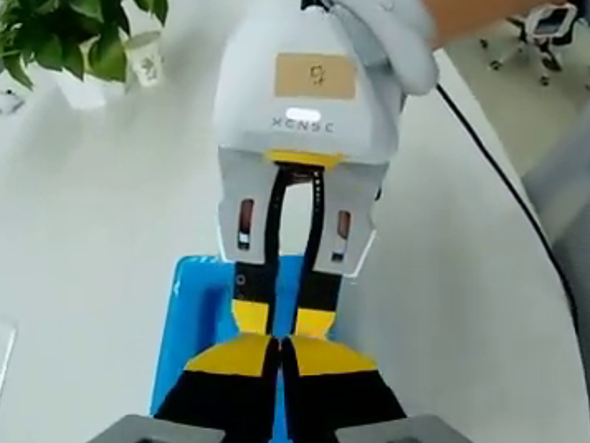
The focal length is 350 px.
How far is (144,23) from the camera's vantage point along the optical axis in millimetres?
576

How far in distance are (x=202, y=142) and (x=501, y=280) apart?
382 millimetres

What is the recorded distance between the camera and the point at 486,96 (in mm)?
1692

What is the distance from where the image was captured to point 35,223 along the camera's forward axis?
363 mm

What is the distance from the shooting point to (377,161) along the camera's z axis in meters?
0.12

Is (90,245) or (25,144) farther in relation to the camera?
(25,144)

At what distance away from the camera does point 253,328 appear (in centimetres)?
18.7

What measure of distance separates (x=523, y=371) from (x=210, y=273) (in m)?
0.29

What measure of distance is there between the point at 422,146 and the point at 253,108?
1.136 ft

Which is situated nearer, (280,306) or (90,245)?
(280,306)

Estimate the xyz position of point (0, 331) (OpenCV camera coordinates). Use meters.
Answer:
(-0.323, 0.137, 0.274)

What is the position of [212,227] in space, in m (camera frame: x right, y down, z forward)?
(-0.084, 0.007, 0.352)

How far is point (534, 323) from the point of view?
0.26 m

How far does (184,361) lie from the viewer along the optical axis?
25.2 centimetres

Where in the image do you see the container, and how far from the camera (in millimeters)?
(185, 308), 266 millimeters

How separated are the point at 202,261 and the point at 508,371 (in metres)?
0.28

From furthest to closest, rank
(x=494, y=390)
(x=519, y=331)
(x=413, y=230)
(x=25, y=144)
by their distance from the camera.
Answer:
(x=25, y=144) > (x=413, y=230) > (x=519, y=331) > (x=494, y=390)

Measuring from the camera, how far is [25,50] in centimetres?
31.9
